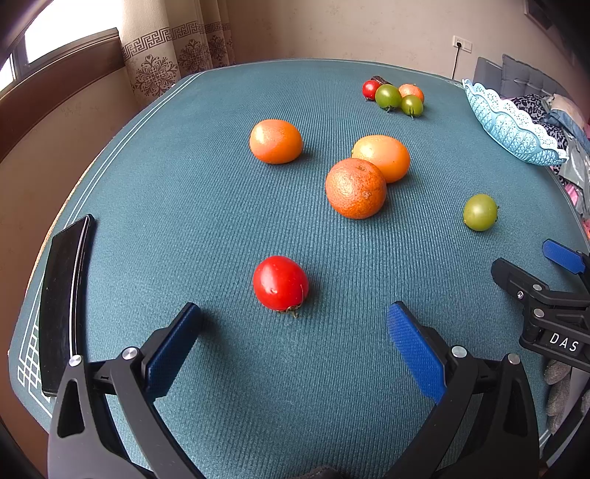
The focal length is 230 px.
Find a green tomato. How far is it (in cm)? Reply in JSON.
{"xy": [480, 212], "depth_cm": 12.0}
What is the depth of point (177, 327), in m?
0.09
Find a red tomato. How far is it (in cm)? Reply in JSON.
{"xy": [280, 283], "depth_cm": 10.1}
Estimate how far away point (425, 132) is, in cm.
21.1
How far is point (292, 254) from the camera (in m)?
0.13
